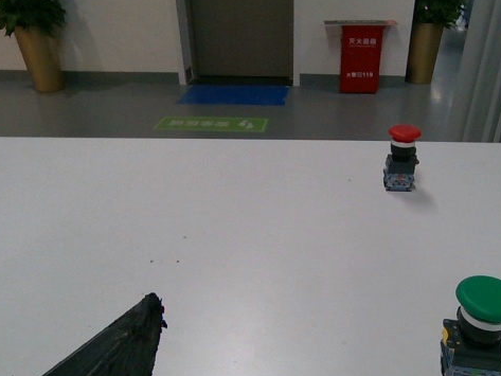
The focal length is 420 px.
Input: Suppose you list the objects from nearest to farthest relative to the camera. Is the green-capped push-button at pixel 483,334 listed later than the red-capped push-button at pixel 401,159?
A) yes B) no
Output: B)
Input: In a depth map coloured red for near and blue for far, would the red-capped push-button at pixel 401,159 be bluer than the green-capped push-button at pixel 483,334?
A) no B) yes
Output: B)
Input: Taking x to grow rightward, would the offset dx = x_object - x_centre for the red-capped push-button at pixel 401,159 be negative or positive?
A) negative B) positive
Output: B)
